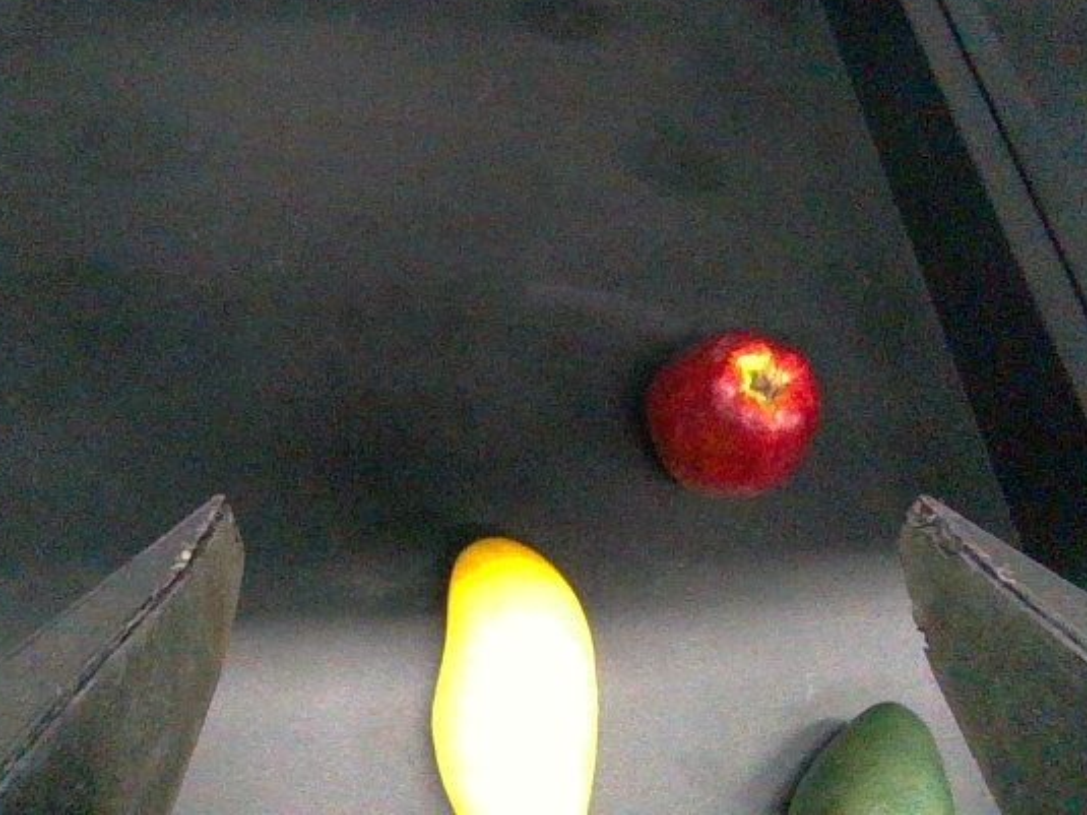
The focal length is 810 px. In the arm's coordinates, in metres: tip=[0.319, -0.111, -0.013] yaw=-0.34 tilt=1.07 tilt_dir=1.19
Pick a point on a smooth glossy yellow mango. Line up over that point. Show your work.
Smooth glossy yellow mango: pixel (515, 681)
Spot straight below the gripper: (457, 715)
Error right in the picture ≈ 0.021 m
Error up in the picture ≈ 0.012 m
Picture right, in the arm's axes = (cos(yaw), sin(yaw)) = (cos(-0.34), sin(-0.34)) = (0.943, -0.333)
Picture up, in the arm's axes = (-sin(yaw), cos(yaw)) = (0.333, 0.943)
Move = error right × picture right + error up × picture up = 0.021 × (0.943, -0.333) + 0.012 × (0.333, 0.943) = (0.024, 0.004) m
Goal = tip + move = (0.319, -0.111) + (0.024, 0.004) = (0.343, -0.107) m
Distance to move = √(0.024² + 0.004²) = 0.024 m
Lined up before moving (within 0.02 m)? 0.024 ≥ 0.02, so no
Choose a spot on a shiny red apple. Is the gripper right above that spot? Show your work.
Shiny red apple: pixel (734, 415)
Spot straight below the gripper: (457, 715)
Error right in the picture ≈ 0.109 m
Error up in the picture ≈ 0.113 m
Picture right, in the arm's axes = (cos(yaw), sin(yaw)) = (cos(-0.34), sin(-0.34)) = (0.943, -0.333)
Picture up, in the arm's axes = (-sin(yaw), cos(yaw)) = (0.333, 0.943)
Move = error right × picture right + error up × picture up = 0.109 × (0.943, -0.333) + 0.113 × (0.333, 0.943) = (0.140, 0.070) m
Goal = tip + move = (0.319, -0.111) + (0.140, 0.070) = (0.459, -0.041) m
Distance to move = √(0.140² + 0.070²) = 0.157 m
Lined up (within 0.02 m)? 0.157 ≥ 0.02, so no
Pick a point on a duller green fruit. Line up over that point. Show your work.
Duller green fruit: pixel (876, 765)
Spot straight below the gripper: (457, 715)
Error right in the picture ≈ 0.160 m
Error up in the picture ≈ -0.014 m
Picture right, in the arm's axes = (cos(yaw), sin(yaw)) = (cos(-0.34), sin(-0.34)) = (0.943, -0.333)
Picture up, in the arm's axes = (-sin(yaw), cos(yaw)) = (0.333, 0.943)
Move = error right × picture right + error up × picture up = 0.160 × (0.943, -0.333) + (-0.014) × (0.333, 0.943) = (0.146, -0.066) m
Goal = tip + move = (0.319, -0.111) + (0.146, -0.066) = (0.465, -0.177) m
Distance to move = √(0.146² + (-0.066)²) = 0.160 m
Lined up before moving (within 0.02 m)? 0.160 ≥ 0.02, so no
